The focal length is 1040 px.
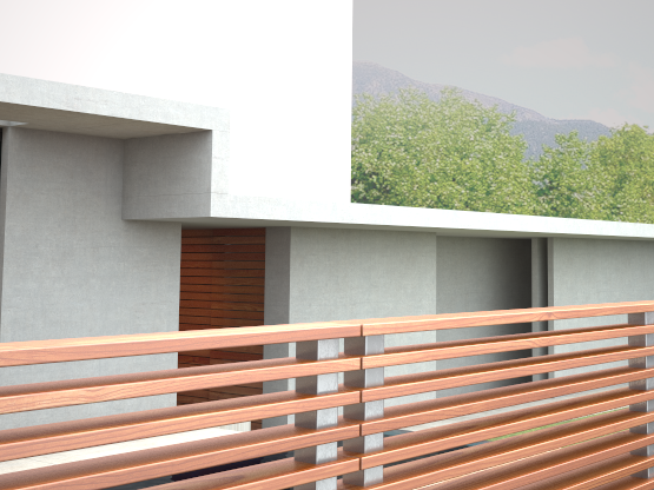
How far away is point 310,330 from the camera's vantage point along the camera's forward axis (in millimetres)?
2612

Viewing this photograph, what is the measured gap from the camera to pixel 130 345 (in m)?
2.21

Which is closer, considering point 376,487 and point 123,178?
point 376,487

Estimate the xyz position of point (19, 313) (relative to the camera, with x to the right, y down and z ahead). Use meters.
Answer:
(-3.15, 0.69, 11.19)

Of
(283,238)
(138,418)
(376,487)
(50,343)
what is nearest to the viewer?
(50,343)

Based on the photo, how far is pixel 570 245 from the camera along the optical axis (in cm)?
1983

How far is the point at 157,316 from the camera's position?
12.5 metres

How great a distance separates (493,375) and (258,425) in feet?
39.0

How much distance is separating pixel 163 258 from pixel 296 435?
399 inches

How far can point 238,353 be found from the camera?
1512 centimetres

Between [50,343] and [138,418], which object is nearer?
[50,343]

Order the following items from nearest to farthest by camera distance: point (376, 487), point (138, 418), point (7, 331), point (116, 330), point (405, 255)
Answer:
1. point (138, 418)
2. point (376, 487)
3. point (7, 331)
4. point (116, 330)
5. point (405, 255)

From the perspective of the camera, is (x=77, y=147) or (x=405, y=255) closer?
(x=77, y=147)

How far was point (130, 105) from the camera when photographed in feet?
33.9

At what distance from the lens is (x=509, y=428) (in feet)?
10.8

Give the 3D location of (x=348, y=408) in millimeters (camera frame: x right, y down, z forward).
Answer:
(60, 438, 2861)

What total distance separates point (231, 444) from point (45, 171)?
9.41 m

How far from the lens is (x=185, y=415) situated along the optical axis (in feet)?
7.72

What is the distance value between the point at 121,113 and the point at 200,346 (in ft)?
27.0

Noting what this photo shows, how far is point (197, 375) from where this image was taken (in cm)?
236

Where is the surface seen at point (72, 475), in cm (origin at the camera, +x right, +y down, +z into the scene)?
(-50, 45, 215)

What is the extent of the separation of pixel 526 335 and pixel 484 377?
1.41ft

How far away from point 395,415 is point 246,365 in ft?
1.80
